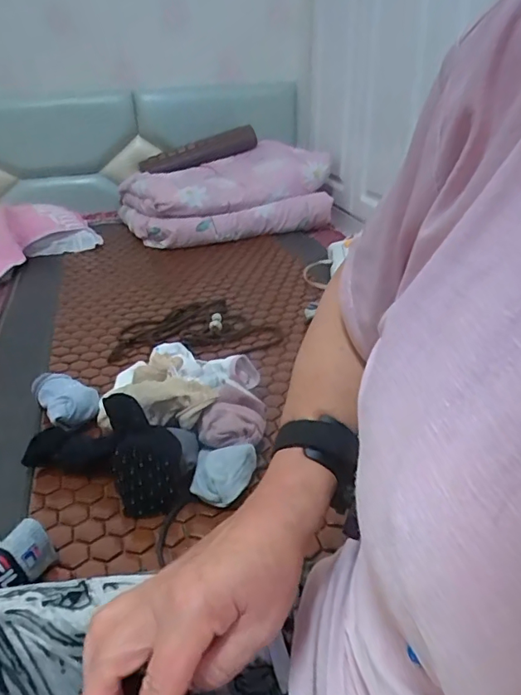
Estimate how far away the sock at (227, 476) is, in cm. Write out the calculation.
Edges: (193, 475), (252, 475)
Physical size ≈ 7.0 cm
Size in the image = 252 - 193 = 59 px
Focal length ≈ 510 px
Distance from the camera = focal length × physical size / size in the image = 510 × 7.0 / 59 = 60.5 cm
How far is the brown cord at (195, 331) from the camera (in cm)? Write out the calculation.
Edges: (109, 353), (282, 338)
Physical size ≈ 33.7 cm
Size in the image = √((282 - 109)² + (353 - 338)²) = 174 px
Distance from the camera = focal length × physical size / size in the image = 510 × 33.7 / 174 = 98.8 cm
